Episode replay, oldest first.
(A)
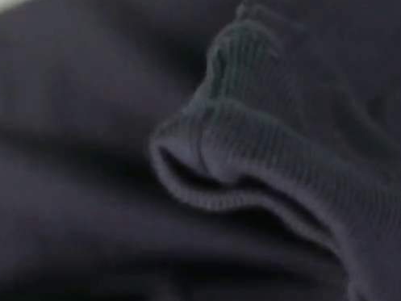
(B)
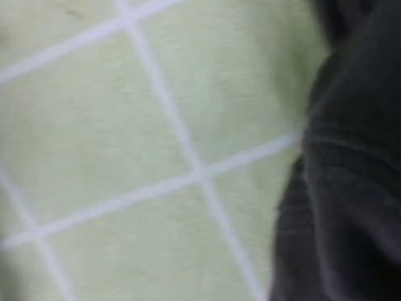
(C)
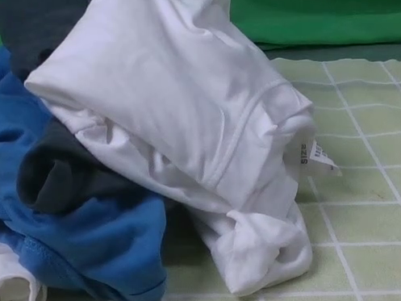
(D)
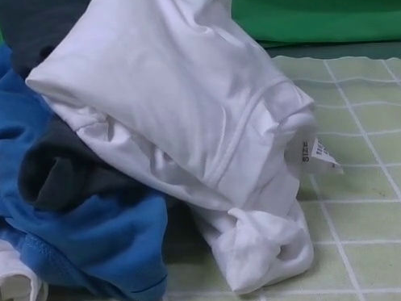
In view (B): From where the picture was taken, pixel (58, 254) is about eighteen centimetres away.
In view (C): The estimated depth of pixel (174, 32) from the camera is thirty-nine centimetres.
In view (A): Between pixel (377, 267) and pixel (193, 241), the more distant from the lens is pixel (193, 241).
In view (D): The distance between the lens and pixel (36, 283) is thirty-three centimetres.
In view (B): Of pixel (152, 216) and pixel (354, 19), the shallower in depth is pixel (354, 19).
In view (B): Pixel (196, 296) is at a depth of eighteen centimetres.
